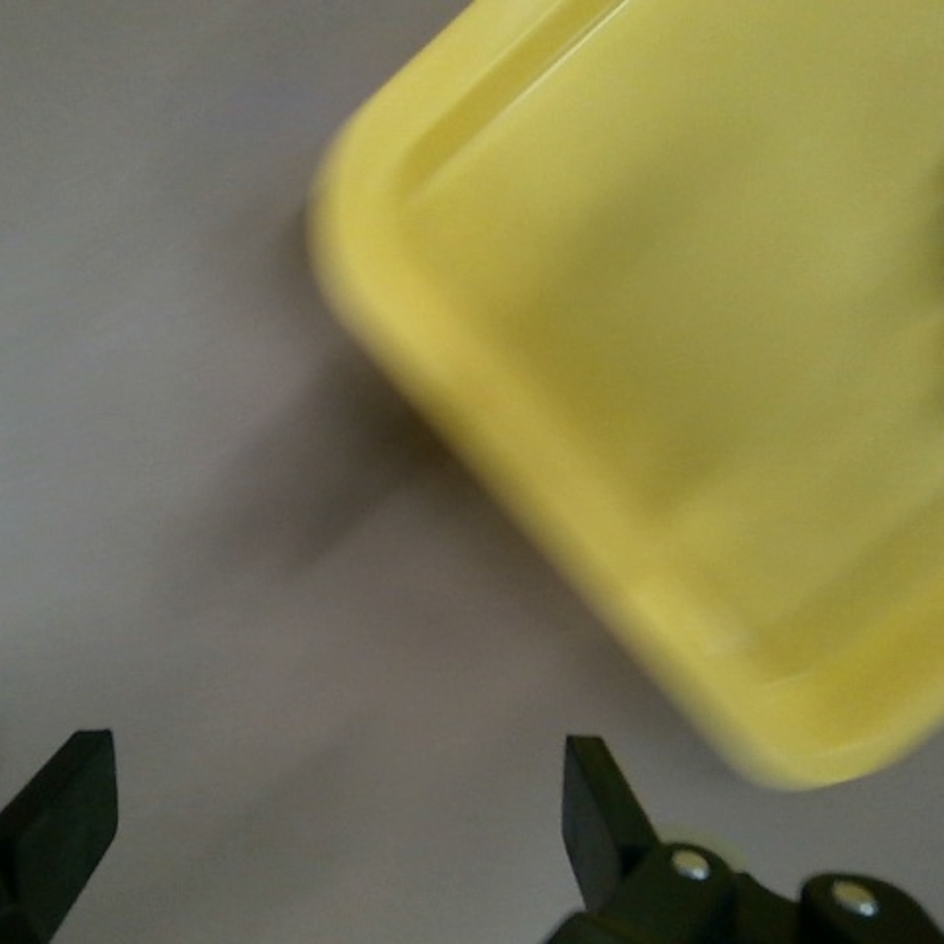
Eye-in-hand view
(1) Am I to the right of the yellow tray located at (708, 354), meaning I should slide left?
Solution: no
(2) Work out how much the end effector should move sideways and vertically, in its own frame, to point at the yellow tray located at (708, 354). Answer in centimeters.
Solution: right by 10.8 and up by 8.8
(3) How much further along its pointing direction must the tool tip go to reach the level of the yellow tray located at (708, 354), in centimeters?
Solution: 8.1
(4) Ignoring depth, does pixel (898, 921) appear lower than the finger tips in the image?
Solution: yes
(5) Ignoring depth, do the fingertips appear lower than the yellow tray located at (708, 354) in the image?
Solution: yes
